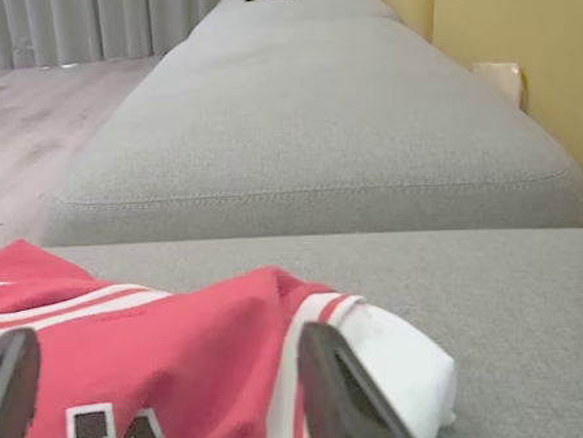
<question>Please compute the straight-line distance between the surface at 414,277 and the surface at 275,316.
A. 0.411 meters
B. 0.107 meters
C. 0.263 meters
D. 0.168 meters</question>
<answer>D. 0.168 meters</answer>
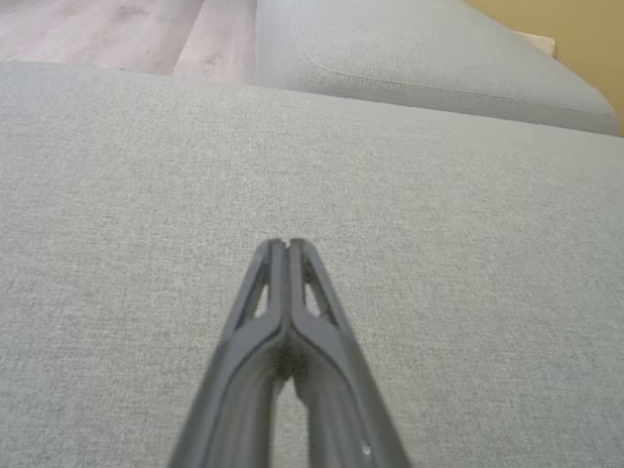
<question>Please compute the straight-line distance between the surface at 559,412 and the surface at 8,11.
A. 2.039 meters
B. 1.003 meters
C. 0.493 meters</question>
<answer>A. 2.039 meters</answer>
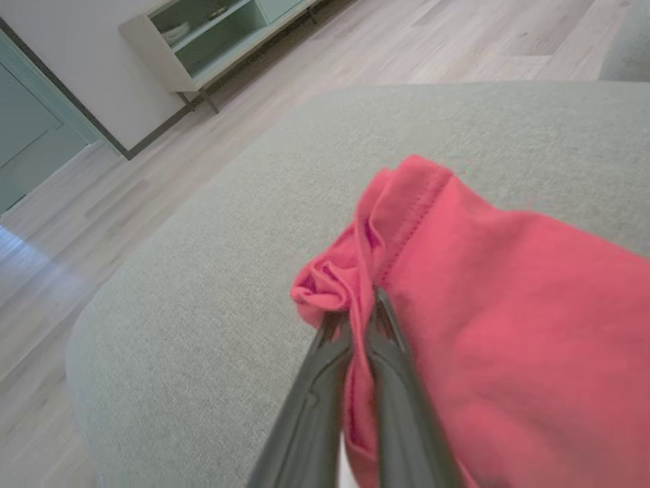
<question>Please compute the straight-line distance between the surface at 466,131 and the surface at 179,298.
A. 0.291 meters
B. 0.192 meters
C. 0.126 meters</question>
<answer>A. 0.291 meters</answer>
